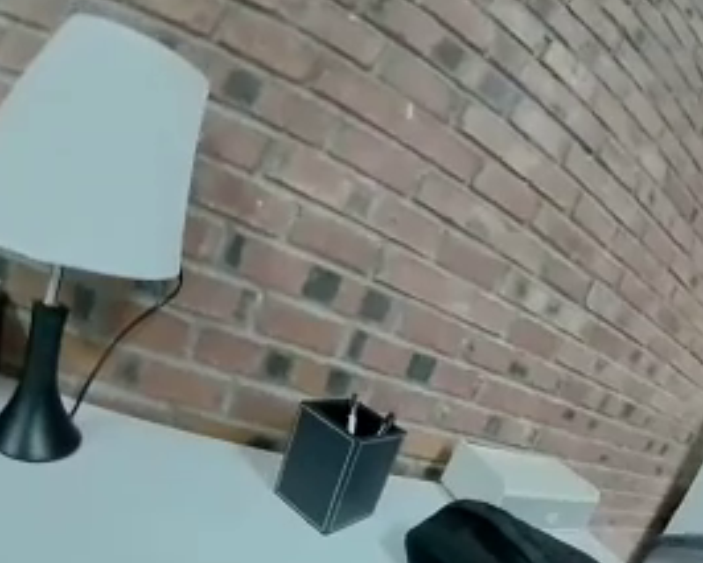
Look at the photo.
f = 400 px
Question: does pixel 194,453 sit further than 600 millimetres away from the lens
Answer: no

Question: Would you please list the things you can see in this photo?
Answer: I can see a table lamp, a holder with pens in it, a pale box-shaped object, a dark rounded item and a brick wall.

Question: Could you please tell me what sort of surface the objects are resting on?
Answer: They are resting on a smooth, white surface, such as a desk or tabletop.

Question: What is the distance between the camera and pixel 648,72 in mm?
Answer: 595 millimetres

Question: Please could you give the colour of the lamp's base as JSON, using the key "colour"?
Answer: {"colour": "black"}

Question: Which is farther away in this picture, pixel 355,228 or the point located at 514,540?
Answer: pixel 355,228

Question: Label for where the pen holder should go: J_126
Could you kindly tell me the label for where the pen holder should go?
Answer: The label for where the pen holder should go is J_126.

